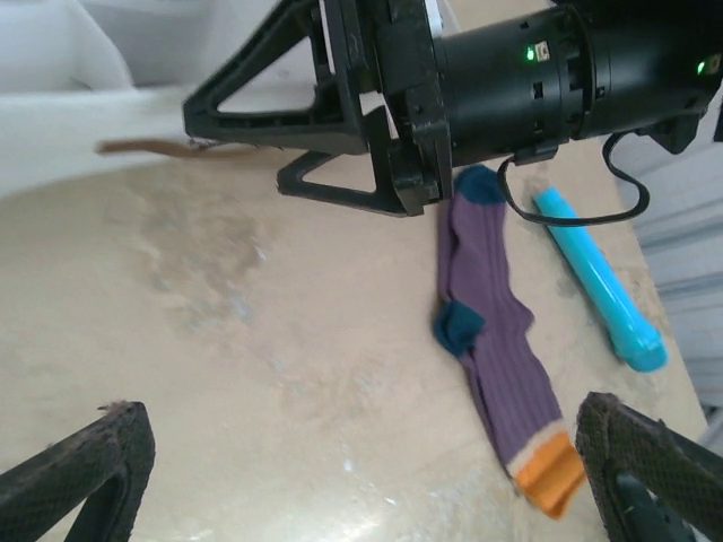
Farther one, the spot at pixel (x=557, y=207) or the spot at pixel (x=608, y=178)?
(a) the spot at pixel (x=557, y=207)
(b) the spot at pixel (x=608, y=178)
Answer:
b
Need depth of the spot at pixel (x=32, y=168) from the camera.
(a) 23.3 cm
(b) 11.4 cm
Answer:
a
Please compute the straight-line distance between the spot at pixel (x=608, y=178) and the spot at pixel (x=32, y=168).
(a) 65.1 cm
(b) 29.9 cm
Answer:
a
